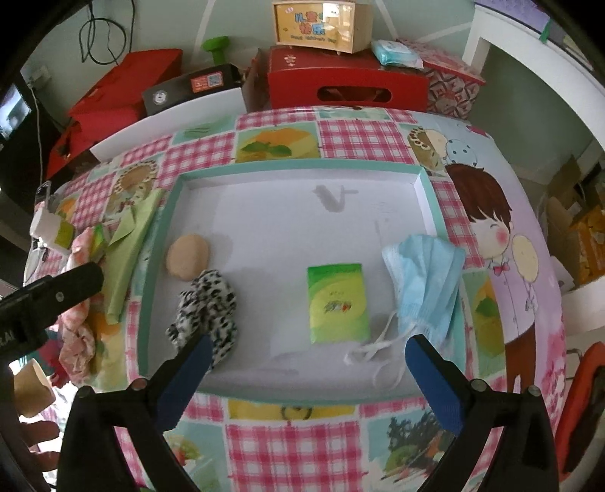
To centre the blue face mask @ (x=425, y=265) in a zoomed-in view, which direction should the image itself be dragged, left or right?

left

If this photo were mirrored side-to-side, on which side of centre would the blue face mask be: left or right?

left

